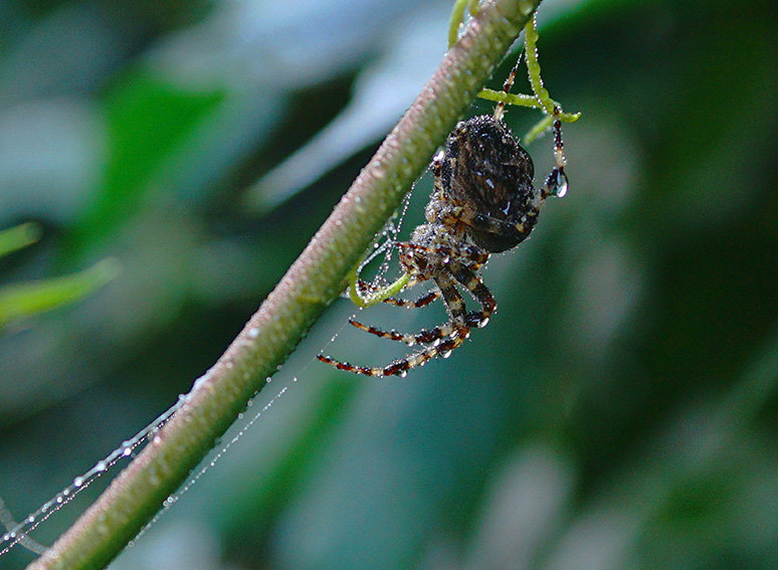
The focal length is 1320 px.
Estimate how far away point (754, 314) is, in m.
0.15
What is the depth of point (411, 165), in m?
0.06
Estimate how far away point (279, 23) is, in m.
0.15
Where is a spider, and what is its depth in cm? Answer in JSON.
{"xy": [468, 222], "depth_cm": 10.1}
